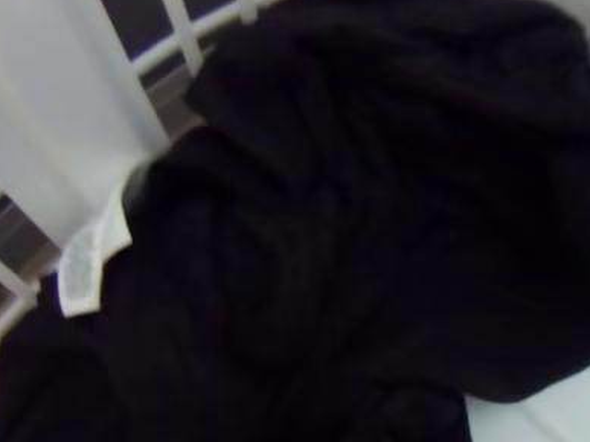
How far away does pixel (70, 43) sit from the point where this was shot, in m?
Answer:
0.12 m.
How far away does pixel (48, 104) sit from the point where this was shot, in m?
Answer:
0.13 m.
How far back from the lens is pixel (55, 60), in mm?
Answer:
123 mm.
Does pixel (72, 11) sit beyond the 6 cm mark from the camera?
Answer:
Yes.
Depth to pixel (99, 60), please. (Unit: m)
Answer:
0.13 m.
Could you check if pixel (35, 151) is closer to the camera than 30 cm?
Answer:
Yes.
